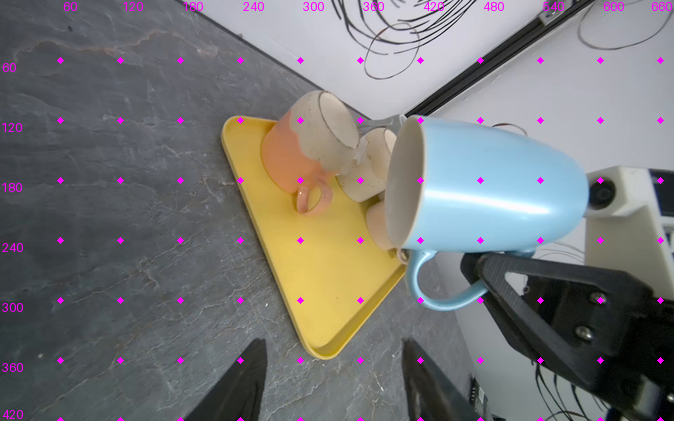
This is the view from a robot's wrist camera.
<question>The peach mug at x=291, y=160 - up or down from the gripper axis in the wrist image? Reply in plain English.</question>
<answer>Go up to aim at the peach mug at x=291, y=160.</answer>
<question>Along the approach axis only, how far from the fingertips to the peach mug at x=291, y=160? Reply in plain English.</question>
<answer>The peach mug at x=291, y=160: 0.200 metres.</answer>
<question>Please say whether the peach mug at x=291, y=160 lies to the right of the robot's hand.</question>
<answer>No</answer>
